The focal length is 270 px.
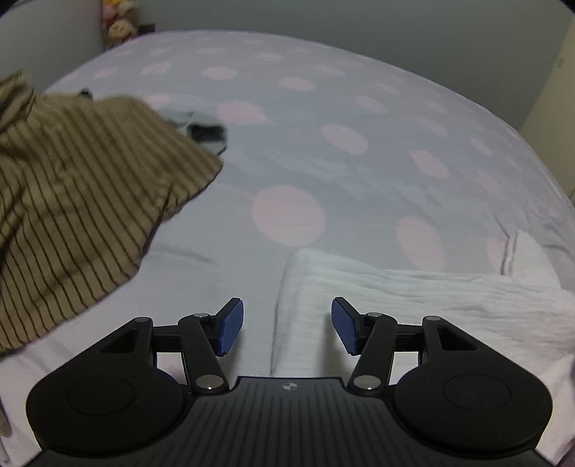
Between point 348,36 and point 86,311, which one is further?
point 348,36

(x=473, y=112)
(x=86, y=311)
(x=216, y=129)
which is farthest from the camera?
(x=473, y=112)

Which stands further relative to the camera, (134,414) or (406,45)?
(406,45)

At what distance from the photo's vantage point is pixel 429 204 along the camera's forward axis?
1.017 feet

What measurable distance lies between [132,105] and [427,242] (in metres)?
0.369

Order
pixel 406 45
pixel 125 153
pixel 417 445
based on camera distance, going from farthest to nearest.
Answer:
pixel 406 45, pixel 125 153, pixel 417 445

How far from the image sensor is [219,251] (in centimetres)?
21.4

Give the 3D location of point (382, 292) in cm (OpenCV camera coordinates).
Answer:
(7.4, 4.3, 20.1)

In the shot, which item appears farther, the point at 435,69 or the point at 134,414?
the point at 435,69

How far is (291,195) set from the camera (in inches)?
10.49

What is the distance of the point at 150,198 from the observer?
0.690ft

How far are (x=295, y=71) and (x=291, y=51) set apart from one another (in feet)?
0.651

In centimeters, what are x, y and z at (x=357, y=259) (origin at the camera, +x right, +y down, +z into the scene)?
(6.1, 1.8, 23.6)

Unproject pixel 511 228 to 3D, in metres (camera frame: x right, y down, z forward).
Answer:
(0.372, -0.019, 0.331)

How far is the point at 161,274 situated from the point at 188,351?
138 millimetres

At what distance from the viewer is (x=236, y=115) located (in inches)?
13.45

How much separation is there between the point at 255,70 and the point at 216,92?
15.2 centimetres

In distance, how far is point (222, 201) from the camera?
246mm

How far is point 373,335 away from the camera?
0.086 metres

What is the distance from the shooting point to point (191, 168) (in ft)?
0.812

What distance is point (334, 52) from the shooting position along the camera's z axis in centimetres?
70.8

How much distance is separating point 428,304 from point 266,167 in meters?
0.215

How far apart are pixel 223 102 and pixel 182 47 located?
0.432m
